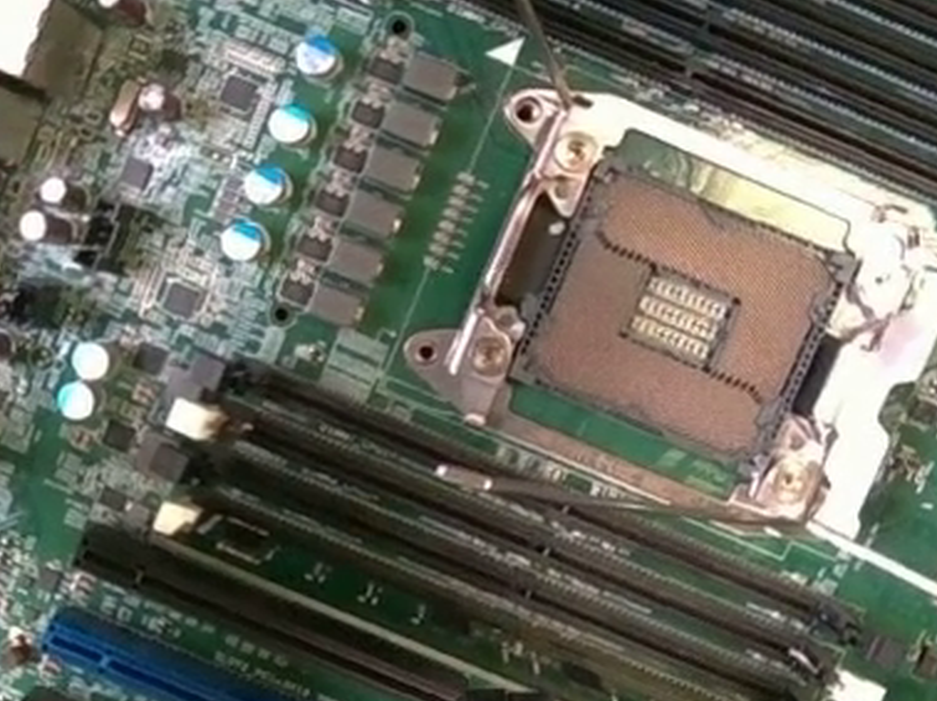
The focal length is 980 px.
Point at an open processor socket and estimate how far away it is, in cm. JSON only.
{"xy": [677, 300], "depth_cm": 21.1}
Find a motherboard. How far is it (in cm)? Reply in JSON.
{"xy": [256, 115], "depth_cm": 21.1}
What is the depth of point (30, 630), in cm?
22.1
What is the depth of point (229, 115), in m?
0.21
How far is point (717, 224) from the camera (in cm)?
20.9
